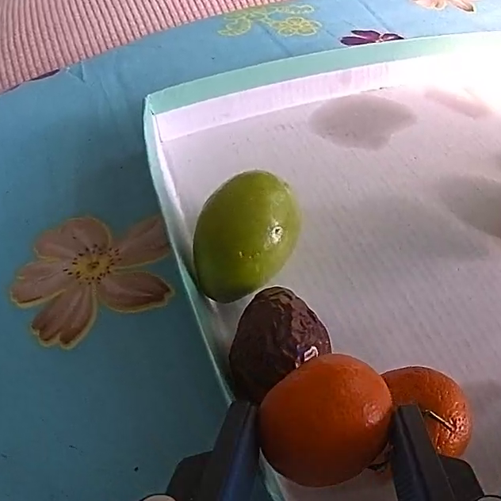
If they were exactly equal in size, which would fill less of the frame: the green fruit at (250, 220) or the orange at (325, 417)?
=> the green fruit
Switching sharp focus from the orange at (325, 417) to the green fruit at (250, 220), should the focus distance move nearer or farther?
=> farther
